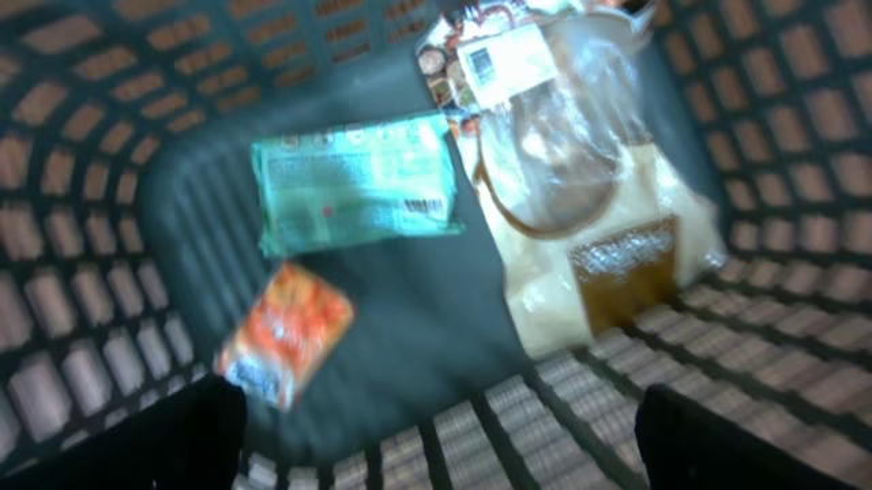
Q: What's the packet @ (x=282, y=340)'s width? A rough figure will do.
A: 5 cm.
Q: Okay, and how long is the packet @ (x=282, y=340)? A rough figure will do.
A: 8 cm.
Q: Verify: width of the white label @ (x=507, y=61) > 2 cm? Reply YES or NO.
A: YES.
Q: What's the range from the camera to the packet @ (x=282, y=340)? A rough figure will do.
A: 26 cm.
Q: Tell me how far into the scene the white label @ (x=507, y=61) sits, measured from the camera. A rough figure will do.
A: 27 cm.
